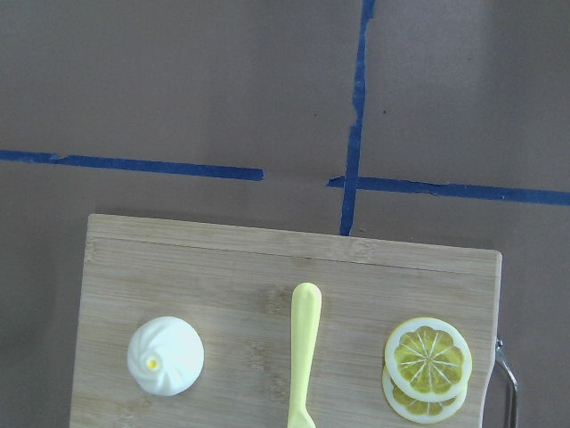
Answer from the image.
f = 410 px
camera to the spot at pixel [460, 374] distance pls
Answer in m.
0.288 meters

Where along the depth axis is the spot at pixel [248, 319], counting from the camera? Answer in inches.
12.8 inches

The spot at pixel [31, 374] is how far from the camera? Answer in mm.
377 millimeters

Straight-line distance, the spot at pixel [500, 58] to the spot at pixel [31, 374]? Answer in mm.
482 millimeters

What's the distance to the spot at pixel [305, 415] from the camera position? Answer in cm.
30.9 centimeters

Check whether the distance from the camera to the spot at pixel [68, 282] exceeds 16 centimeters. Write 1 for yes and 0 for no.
1

